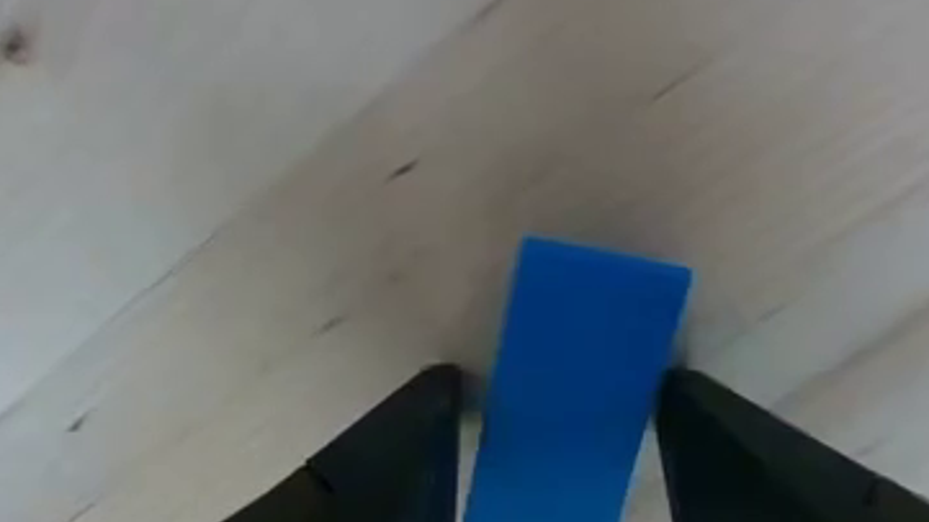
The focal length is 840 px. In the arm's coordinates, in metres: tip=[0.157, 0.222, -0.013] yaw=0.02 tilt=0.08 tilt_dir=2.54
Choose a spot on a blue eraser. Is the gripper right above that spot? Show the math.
Blue eraser: at (577, 407)
Spot straight below the gripper: (565, 411)
Offset right in the picture: about 0.001 m
Offset up in the picture: about 0.006 m
Picture right, in the arm's axes = (cos(yaw), sin(yaw)) = (cos(0.02), sin(0.02)) = (1.000, 0.020)
Picture up, in the arm's axes = (-sin(yaw), cos(yaw)) = (-0.020, 1.000)
Move = offset right * picture right + offset up * picture up = 0.001 * (1.000, 0.020) + 0.006 * (-0.020, 1.000) = (0.001, 0.006) m
Goal = tip + move = (0.157, 0.222) + (0.001, 0.006) = (0.158, 0.228) m
Distance to move = sqrt(0.001^2 + 0.006^2) = 0.006 m
Lined up (within 0.02 m)? 0.006 < 0.02, so yes
